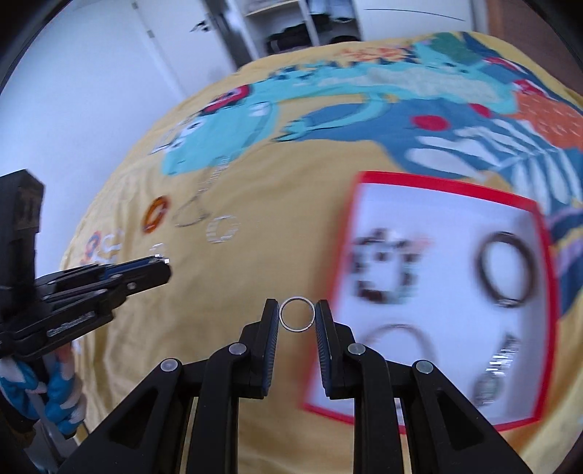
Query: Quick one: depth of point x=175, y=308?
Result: 0.236m, roughly.
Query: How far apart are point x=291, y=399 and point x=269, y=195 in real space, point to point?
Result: I get 0.227m.
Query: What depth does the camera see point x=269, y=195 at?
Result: It's 0.276m away.
